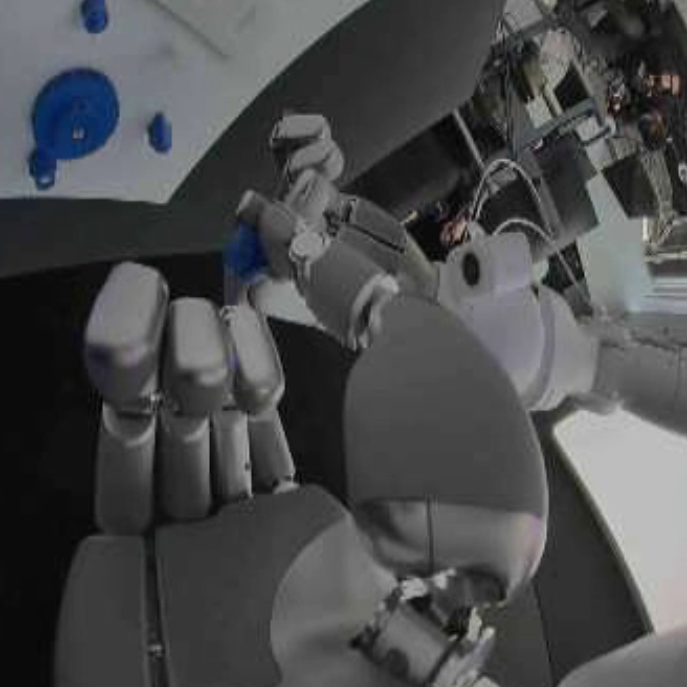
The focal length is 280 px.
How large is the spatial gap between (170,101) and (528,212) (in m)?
1.302

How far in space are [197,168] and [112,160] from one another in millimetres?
110

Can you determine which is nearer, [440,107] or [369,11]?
[369,11]

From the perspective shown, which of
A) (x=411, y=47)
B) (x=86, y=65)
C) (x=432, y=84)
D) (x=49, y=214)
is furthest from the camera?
(x=432, y=84)

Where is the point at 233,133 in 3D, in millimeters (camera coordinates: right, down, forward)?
(-111, -179, 250)

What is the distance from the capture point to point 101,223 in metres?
0.215

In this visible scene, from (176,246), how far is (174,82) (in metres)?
0.280

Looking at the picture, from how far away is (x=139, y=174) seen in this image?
20.1 cm

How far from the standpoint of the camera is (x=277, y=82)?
0.726 feet

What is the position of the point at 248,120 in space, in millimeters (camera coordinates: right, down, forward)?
(-94, -187, 246)

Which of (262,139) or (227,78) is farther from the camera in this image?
(262,139)

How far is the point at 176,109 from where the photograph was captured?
17.2 cm

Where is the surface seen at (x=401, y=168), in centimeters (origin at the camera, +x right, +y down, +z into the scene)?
(30.0, -67.8, 128.0)

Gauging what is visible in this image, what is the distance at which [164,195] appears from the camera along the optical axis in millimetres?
257

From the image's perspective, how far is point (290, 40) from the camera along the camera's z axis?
0.590 feet

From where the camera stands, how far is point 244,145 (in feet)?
0.921

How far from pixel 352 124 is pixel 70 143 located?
38.3 centimetres

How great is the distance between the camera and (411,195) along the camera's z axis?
1338mm

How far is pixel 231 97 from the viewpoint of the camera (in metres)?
0.201

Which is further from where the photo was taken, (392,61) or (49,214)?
(392,61)

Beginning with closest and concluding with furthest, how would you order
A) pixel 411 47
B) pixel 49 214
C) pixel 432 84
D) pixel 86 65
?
pixel 86 65
pixel 49 214
pixel 411 47
pixel 432 84

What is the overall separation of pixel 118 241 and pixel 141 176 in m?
0.104

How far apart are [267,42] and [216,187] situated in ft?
0.631
